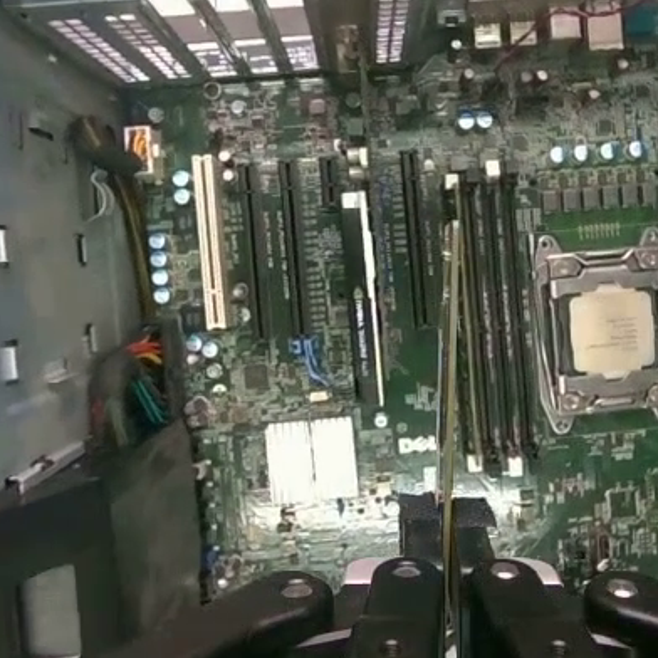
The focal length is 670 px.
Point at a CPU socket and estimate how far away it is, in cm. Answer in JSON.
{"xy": [610, 346], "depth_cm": 34.0}
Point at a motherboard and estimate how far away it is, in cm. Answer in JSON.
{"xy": [591, 177], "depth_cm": 34.5}
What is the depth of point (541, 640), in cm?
8.7
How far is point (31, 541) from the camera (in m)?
0.201
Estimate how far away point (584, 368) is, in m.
0.339
